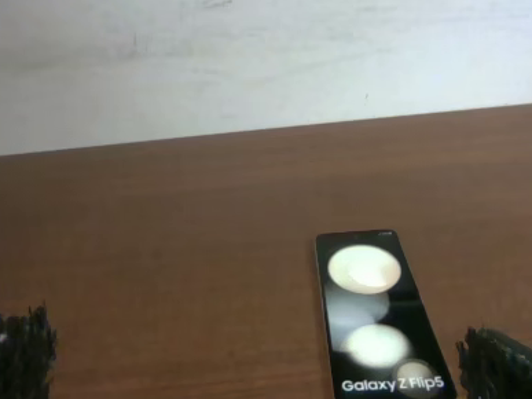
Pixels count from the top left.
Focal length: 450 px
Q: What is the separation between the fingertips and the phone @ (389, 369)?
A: From the end effector fingertips to the phone @ (389, 369) it is 210 mm.
